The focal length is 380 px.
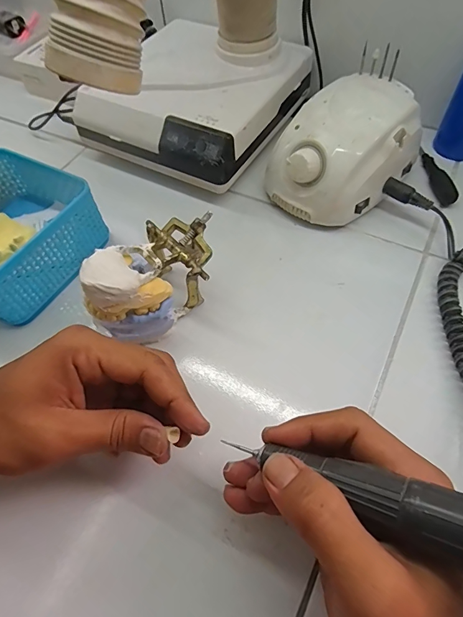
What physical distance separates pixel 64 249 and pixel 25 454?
188 mm

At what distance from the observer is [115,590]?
229 mm

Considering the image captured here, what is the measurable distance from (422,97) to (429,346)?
13.41 inches

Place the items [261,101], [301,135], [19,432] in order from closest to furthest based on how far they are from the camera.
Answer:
1. [19,432]
2. [301,135]
3. [261,101]

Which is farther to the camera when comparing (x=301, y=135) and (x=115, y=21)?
(x=301, y=135)

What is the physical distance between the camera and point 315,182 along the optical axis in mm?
348

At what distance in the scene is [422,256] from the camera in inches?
13.75

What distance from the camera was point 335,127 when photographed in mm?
336

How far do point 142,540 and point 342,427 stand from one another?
0.488 ft

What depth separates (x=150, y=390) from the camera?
220mm

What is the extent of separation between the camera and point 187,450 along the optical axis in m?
0.267

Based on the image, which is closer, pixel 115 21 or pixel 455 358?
pixel 115 21

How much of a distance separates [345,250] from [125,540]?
0.959 feet

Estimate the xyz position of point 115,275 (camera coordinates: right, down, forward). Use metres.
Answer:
(-0.080, -0.023, 0.263)

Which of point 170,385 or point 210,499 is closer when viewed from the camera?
point 170,385

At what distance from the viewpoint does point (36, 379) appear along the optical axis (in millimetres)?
210

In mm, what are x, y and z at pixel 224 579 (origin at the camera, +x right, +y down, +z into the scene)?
(-4, 163, 229)

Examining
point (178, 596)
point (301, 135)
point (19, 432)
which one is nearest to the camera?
point (19, 432)

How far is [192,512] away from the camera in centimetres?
24.8

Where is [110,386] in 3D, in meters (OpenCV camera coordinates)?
(-0.082, 0.053, 0.257)

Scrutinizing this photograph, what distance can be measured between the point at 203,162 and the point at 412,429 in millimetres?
289

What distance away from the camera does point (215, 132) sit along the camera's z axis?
0.357 meters

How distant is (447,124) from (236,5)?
0.800ft
